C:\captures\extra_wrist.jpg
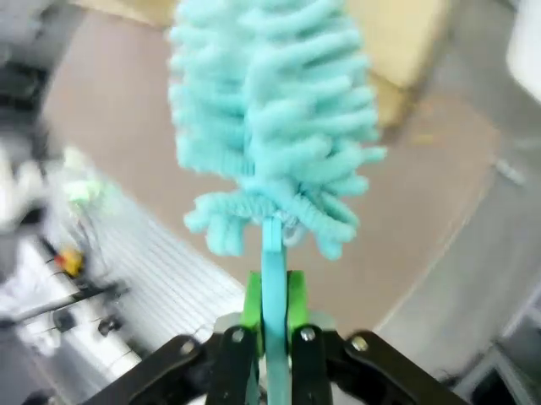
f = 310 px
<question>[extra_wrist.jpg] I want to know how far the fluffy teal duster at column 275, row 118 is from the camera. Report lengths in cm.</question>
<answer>10.1 centimetres</answer>
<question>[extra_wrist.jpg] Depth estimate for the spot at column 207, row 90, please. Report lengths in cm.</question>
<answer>10.8 centimetres</answer>
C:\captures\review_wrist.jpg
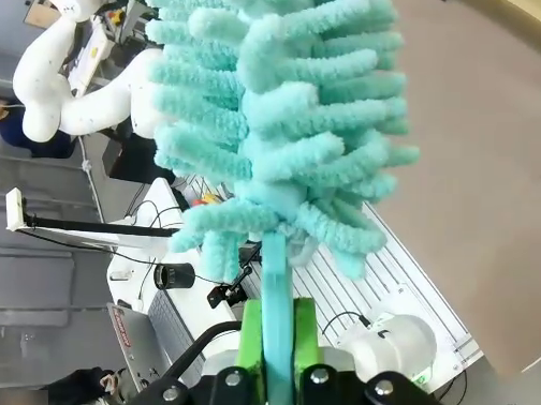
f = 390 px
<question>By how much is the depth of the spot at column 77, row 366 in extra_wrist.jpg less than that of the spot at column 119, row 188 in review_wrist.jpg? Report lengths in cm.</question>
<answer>262.4 centimetres</answer>
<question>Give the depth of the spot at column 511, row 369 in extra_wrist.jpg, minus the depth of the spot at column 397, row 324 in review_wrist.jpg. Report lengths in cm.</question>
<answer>17.0 centimetres</answer>
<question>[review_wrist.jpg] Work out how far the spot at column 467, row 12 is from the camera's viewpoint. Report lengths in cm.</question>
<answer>61.5 centimetres</answer>
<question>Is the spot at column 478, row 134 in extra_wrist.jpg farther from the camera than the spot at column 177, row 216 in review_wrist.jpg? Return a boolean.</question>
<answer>false</answer>
